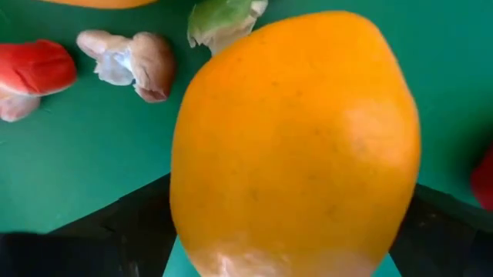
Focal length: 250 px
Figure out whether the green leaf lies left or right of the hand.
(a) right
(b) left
b

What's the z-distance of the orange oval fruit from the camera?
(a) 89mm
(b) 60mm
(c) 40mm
b

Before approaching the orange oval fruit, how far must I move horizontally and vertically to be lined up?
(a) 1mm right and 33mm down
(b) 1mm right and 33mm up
b

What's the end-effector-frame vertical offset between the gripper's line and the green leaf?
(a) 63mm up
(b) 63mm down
a

